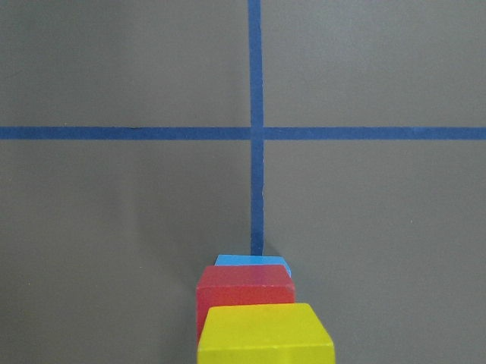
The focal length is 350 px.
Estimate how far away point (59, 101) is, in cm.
27.1
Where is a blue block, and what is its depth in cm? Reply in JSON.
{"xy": [225, 259], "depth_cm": 26.3}
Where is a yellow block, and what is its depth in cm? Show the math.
Location: (282, 333)
Edges: (202, 333), (327, 333)
Apparent size = 327 - 202 = 125 px
Physical size ≈ 5.1 cm
Distance = focal length × physical size / apparent size = 350 × 5.1 / 125 = 14.3 cm
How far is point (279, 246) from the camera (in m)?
0.272
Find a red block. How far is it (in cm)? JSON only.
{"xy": [225, 284], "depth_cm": 18.0}
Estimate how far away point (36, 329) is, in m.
0.270
